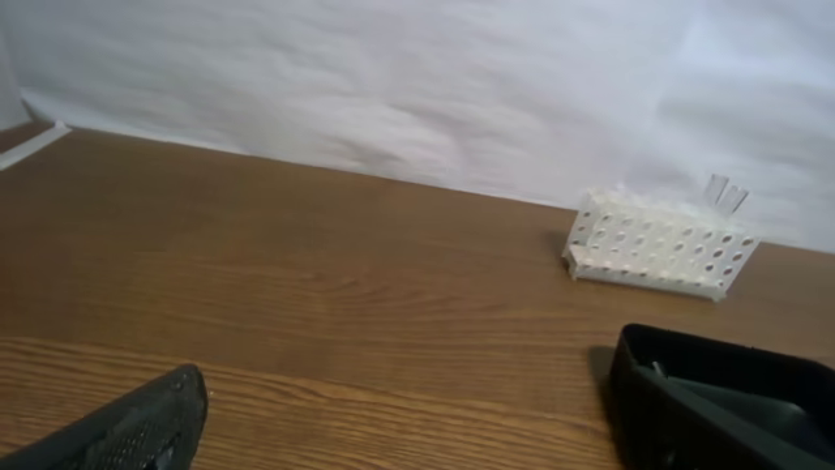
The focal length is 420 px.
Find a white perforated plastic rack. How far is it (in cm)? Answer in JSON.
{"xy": [647, 243], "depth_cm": 45.5}
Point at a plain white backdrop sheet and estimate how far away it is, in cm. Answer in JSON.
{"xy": [529, 99], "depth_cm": 57.8}
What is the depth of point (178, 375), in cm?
8.9
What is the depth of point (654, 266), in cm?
46.9
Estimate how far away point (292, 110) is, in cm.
61.0
